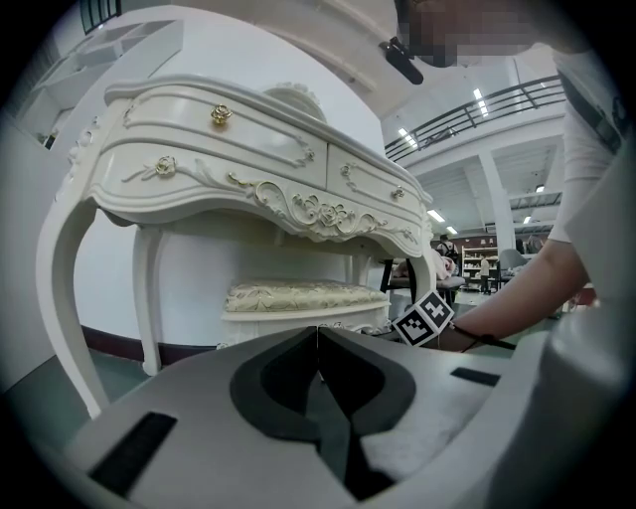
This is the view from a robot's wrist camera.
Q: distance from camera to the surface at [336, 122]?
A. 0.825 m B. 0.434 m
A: A
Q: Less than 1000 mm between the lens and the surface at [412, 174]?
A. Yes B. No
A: B
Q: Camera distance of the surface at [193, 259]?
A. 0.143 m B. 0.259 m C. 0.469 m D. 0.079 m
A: C
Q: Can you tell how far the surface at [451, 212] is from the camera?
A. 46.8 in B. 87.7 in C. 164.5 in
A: C
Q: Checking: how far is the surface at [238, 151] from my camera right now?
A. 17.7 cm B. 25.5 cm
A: A
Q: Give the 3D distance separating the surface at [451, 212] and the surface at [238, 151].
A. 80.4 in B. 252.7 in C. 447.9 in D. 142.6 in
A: B
